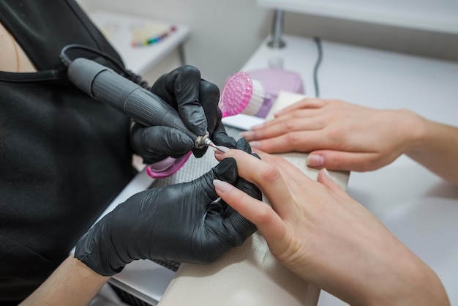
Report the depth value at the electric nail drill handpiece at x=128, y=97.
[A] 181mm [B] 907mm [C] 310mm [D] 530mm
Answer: [C]
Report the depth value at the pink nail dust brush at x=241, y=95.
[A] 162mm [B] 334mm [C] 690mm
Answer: [B]
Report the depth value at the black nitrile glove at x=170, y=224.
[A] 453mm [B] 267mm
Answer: [B]
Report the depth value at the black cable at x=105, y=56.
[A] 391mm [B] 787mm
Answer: [A]
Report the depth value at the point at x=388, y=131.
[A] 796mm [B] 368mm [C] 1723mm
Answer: [B]
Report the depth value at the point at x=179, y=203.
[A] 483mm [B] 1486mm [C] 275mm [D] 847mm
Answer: [C]
